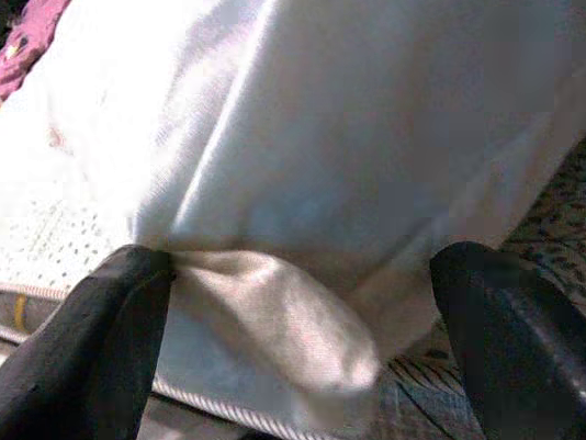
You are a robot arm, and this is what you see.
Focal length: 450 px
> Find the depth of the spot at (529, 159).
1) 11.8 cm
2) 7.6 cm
1
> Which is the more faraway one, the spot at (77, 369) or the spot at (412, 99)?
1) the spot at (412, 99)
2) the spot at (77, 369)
1
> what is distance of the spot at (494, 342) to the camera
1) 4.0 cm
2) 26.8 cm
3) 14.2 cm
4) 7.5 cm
4
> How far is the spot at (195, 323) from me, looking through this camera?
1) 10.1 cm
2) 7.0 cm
1
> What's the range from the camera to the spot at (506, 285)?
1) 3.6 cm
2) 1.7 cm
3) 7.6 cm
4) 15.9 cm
3
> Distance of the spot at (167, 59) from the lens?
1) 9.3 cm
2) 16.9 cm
1
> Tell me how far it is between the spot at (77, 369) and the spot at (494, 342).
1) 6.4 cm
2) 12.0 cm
1
